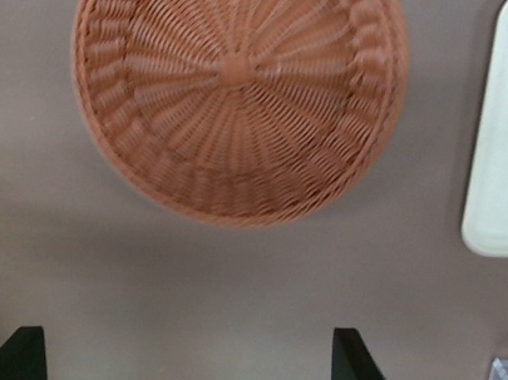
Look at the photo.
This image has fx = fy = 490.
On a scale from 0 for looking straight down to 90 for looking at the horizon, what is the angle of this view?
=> 24°
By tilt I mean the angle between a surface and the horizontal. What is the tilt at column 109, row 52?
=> 62°
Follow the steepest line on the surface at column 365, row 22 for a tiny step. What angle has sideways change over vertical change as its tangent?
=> 28°
